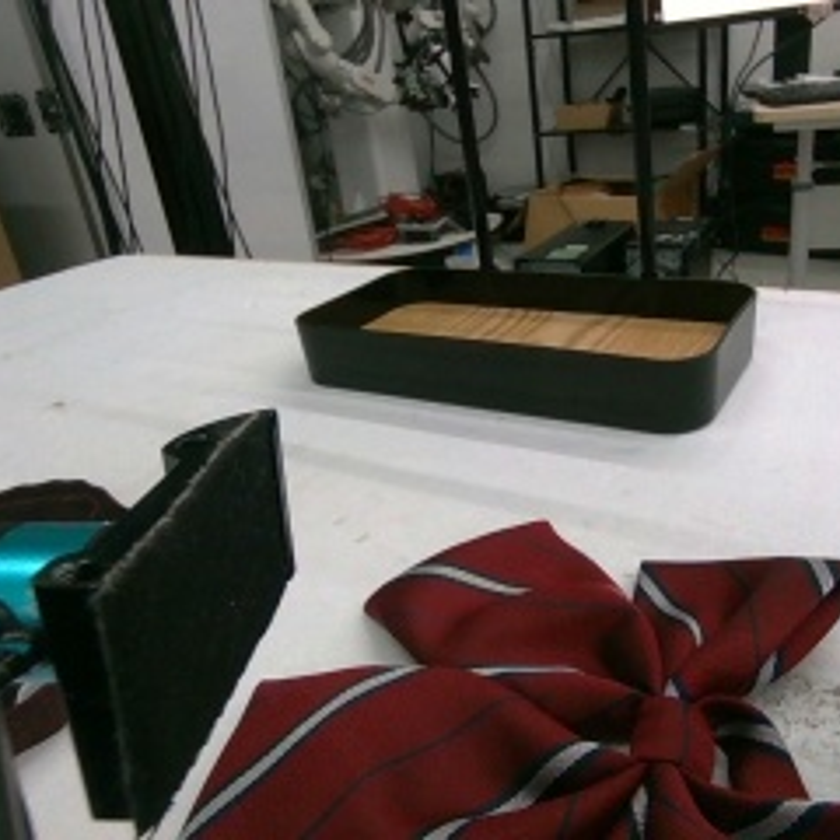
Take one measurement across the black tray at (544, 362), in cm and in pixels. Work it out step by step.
Actual size ~ 19.9 cm
Opposite edges: (298, 336), (749, 360)
Size in the image = sqrt((749 - 298)**2 + (360 - 336)**2) = 452 px
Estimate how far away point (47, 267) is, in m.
2.217
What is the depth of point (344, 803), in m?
0.139
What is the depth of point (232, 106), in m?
2.314
